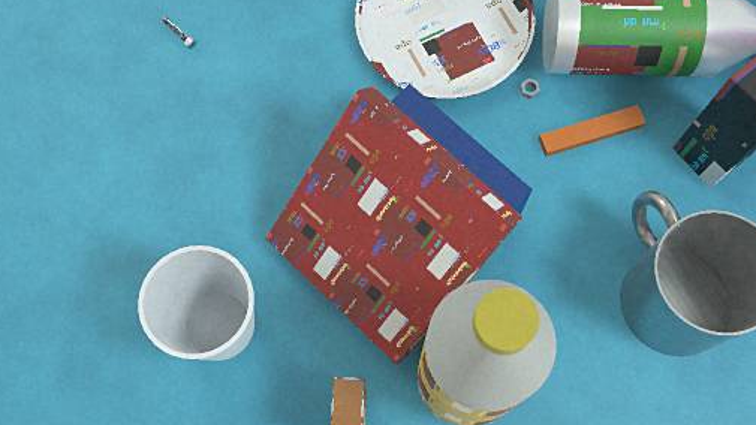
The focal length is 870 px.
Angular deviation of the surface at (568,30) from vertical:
57 deg
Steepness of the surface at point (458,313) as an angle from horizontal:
62 deg
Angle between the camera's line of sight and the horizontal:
72 deg
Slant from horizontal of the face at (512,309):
0 deg
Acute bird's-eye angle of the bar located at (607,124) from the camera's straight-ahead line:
74 deg
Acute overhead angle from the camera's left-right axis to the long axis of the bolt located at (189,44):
44 deg
